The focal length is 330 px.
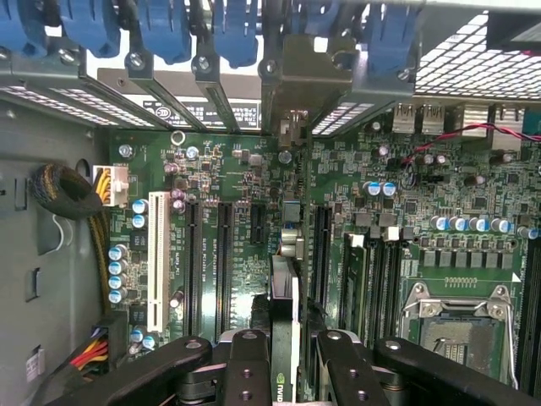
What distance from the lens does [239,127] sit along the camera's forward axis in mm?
194

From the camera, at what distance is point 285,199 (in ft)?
0.694

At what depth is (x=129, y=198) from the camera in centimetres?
20.9

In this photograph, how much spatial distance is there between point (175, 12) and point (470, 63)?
4.39 inches

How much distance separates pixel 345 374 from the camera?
0.084 metres

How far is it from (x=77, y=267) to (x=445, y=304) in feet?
0.755

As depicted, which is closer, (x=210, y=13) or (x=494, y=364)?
(x=210, y=13)

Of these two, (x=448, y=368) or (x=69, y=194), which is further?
(x=69, y=194)

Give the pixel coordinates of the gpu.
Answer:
(284,287)

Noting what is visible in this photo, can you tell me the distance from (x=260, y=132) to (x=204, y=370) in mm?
143

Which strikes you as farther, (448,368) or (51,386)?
(51,386)

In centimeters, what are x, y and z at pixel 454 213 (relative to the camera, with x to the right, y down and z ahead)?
(12.1, 0.4, 21.6)

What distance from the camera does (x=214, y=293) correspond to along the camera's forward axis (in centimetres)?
21.5

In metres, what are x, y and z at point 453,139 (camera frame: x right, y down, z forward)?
(0.111, -0.041, 0.199)

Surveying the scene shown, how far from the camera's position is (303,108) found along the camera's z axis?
0.443ft

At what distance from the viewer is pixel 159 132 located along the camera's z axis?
0.208m

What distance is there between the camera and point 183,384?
0.302ft
